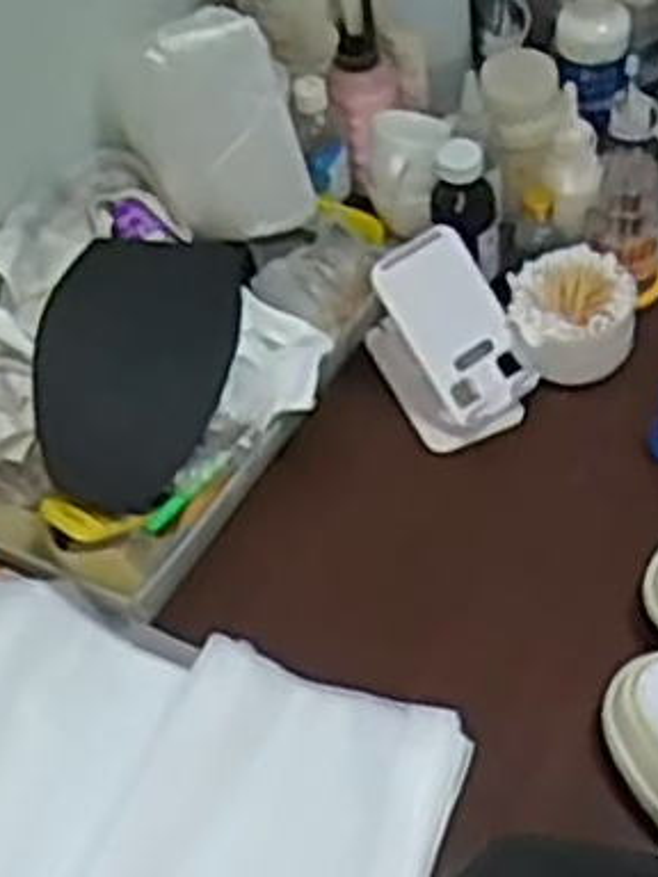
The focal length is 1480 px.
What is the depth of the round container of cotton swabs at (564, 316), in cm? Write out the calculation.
Edges: (574, 245), (573, 386)
True span: about 9.7 cm
Span in the image = sqrt((574 - 573)^2 + (386 - 245)^2) = 141 px
Distance = focal length * true span / span in the image = 1480 * 9.7 / 141 = 101.8 cm
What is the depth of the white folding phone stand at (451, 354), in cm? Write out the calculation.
Edges: (390, 250), (496, 434)
True span: about 13.9 cm
Span in the image = sqrt((496 - 390)^2 + (434 - 250)^2) = 212 px
Distance = focal length * true span / span in the image = 1480 * 13.9 / 212 = 97.0 cm
